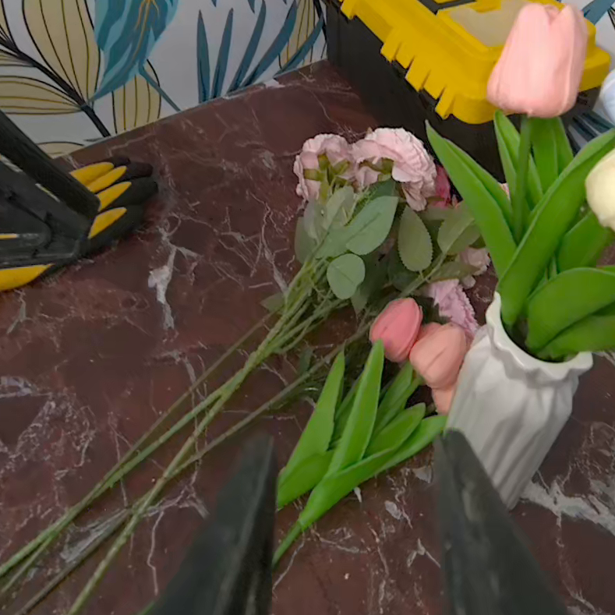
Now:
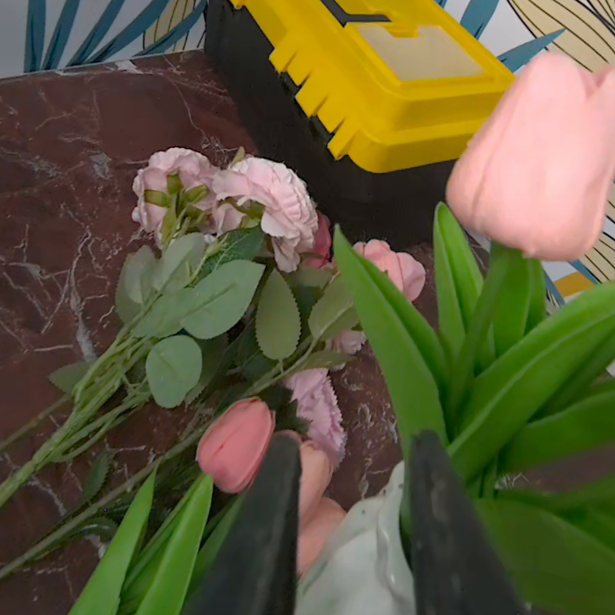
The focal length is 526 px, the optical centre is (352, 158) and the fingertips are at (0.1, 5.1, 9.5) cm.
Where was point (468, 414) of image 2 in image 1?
[525, 230]
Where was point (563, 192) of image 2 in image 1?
[541, 75]
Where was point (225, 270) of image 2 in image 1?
[371, 205]
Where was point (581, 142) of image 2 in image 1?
[543, 51]
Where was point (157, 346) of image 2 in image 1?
[332, 263]
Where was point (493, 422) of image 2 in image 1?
[539, 230]
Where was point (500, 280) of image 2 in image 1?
[529, 133]
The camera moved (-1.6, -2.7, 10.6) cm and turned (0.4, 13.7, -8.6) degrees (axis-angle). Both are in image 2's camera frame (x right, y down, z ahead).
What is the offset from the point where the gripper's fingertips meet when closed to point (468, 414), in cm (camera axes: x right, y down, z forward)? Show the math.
In image 1: (525, 230)
Lens distortion: small
With the camera's turn undone = (525, 230) rotated by (-0.4, -13.7, 8.6) degrees = (382, 245)
Parallax in y = 245 - 414 = -169 px
Pixels from centre = 245 - 158 = 87 px
Depth = (focal length · move down - pixels from centre · move ahead) / parallax = (526 · (-2.7) - 87 · 10.6) / (-169) = (-1420.2 - 922.2) / (-169) = -2342.4 / (-169) = 13.9 cm
Right of the camera ≈ 3.0 cm
Down from the camera ≈ 6.3 cm
From the fingertips = (right, down, depth) - fingertips = (3.0, 6.3, 13.9) - (0.1, 5.1, 9.5) = (2.9, 1.2, 4.4) cm
Is that point where the fingertips would close? no
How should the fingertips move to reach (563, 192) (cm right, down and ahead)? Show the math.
In image 1: (541, 75)
Lens distortion: small
With the camera's turn undone = (541, 75) rotated by (-0.4, -13.7, 8.6) degrees = (417, 102)
Parallax in x = 417 - 563 = -146 px
Pixels from centre = 417 - 352 = 65 px
Depth = (focal length · move right - pixels from centre · move ahead) / parallax = (526 · (-1.6) - 65 · 10.6) / (-146) = (-841.6 - 689) / (-146) = -1530.6 / (-146) = 10.5 cm
Right of the camera = (x - centre x) · depth / focal length = (563 - 352) · 10.5 / 526 = 4.2 cm
Down from the camera = (y - centre y) · depth / focal length = (192 - 158) · 10.5 / 526 = 0.7 cm
From the fingertips = (right, down, depth) - fingertips = (4.2, 0.7, 10.5) - (0.1, 5.1, 9.5) = (4.1, -4.4, 1.0) cm
Is that point where the fingertips would close? no
